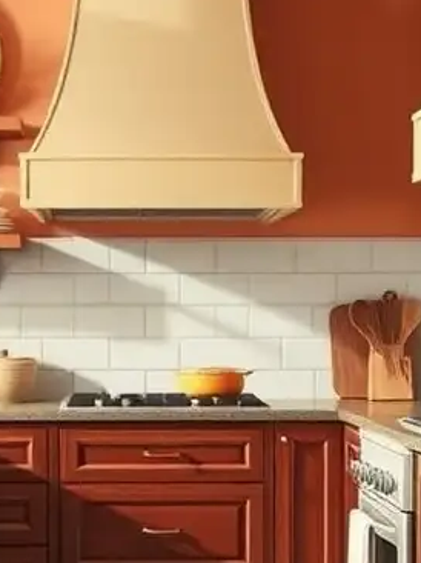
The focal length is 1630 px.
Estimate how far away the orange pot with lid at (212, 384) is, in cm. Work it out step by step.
Edges: (176, 382), (246, 382)
Actual span ~ 23.7 cm
Span in pixels = 246 - 176 = 70 px
Distance from the camera = focal length * actual span / span in pixels = 1630 * 23.7 / 70 = 551.9 cm
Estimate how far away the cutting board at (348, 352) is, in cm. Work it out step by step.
Edges: (346, 303), (352, 401)
Actual span ~ 35.6 cm
Span in pixels = sqrt((352 - 346)**2 + (401 - 303)**2) = 98 px
Distance from the camera = focal length * actual span / span in pixels = 1630 * 35.6 / 98 = 592.1 cm
